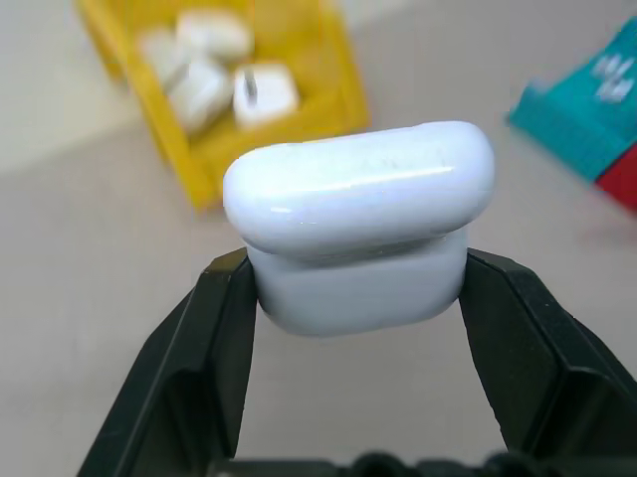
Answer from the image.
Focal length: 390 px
Check whether the spot at pixel (394, 194) lies at a greater depth than the spot at pixel (335, 114).
Answer:
nope
Need the closer of the spot at pixel (466, 269) and the spot at pixel (217, 439) to the camera.
Answer:
the spot at pixel (217, 439)
How far off is the spot at pixel (466, 269) from the case at pixel (358, 224)?
Answer:
33 millimeters
